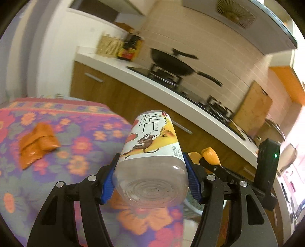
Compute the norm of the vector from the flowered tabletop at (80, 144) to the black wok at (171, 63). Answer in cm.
59.0 cm
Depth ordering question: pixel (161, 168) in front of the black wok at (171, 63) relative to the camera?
Yes
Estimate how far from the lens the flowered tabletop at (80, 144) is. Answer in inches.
8.5 in
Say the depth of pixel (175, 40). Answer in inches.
31.7 in
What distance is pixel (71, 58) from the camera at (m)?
0.486 m
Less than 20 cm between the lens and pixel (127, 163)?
Yes
